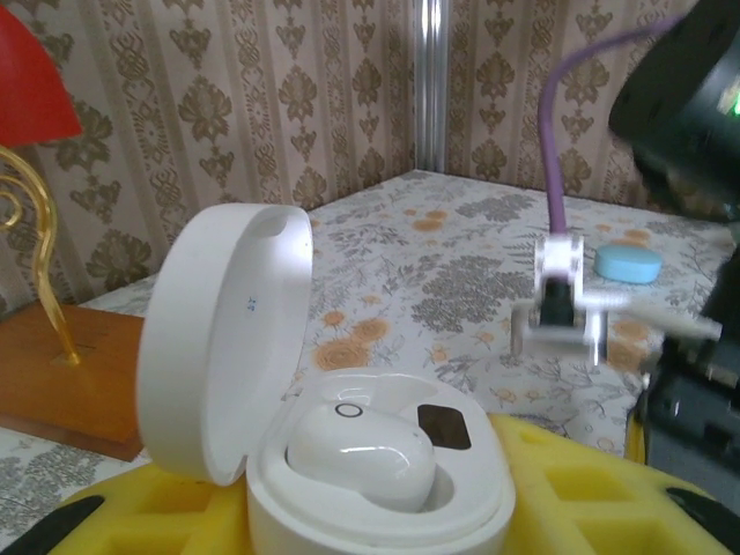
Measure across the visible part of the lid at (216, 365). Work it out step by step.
Real size: about 3.6 cm
Endpoints: (193, 478), (250, 205)
Size in pixels = sqrt((250 - 193)^2 + (478 - 205)^2) = 279 px
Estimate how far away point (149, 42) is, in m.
0.45
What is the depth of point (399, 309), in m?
0.42
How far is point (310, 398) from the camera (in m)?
0.08
